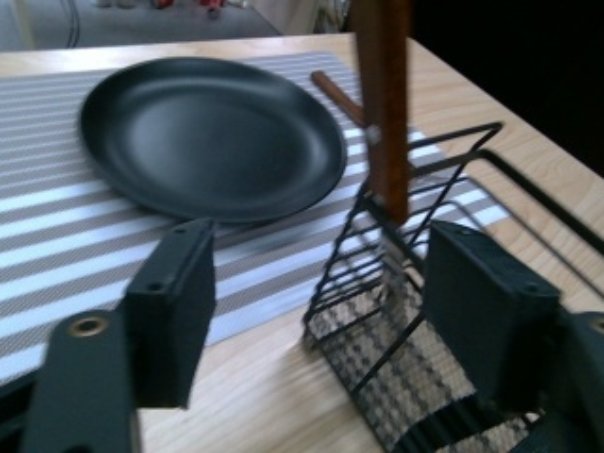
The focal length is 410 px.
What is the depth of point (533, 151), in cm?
46.2
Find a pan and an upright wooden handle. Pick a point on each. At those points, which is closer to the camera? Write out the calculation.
Pan: pixel (214, 133), depth ≈ 35.2 cm
Upright wooden handle: pixel (384, 93), depth ≈ 14.5 cm
Comparison: 14.5 < 35.2
Closer: upright wooden handle
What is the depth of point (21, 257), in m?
0.245
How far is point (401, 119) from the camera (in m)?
0.151
